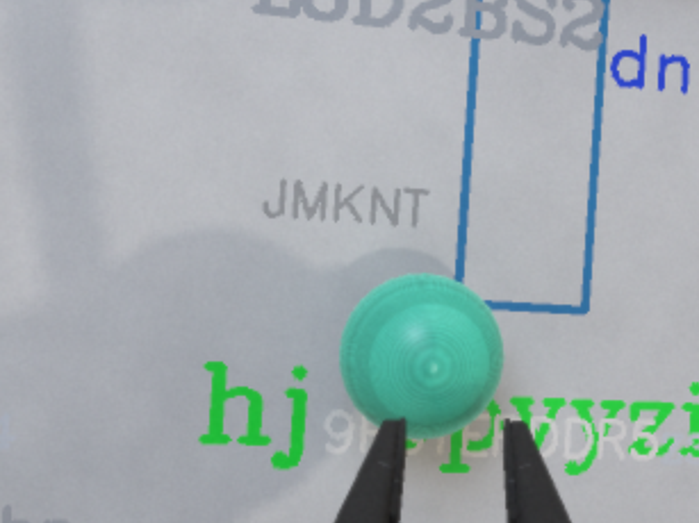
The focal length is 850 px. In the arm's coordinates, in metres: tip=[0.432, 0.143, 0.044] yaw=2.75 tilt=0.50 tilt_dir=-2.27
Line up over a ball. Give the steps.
Ball: at (422, 355)
Spot straight below the gripper: (421, 387)
Offset right in the image ≈ 0.000 m
Offset up in the image ≈ 0.007 m
Image right, in the arm's axes = (cos(yaw), sin(yaw)) = (cos(2.75), sin(2.75)) = (-0.924, 0.382)
Image up, in the arm's axes = (-sin(yaw), cos(yaw)) = (-0.382, -0.924)
Move = offset right * image right + offset up * image up = 0.000 * (-0.924, 0.382) + 0.007 * (-0.382, -0.924) = (-0.003, -0.006) m
New position = tip + move = (0.432, 0.143) + (-0.003, -0.006) = (0.429, 0.137) m
Length of the move = sqrt((-0.003)^2 + (-0.006)^2) = 0.007 m
Already lined up (within 0.02 m)? 0.007 < 0.02, so yes
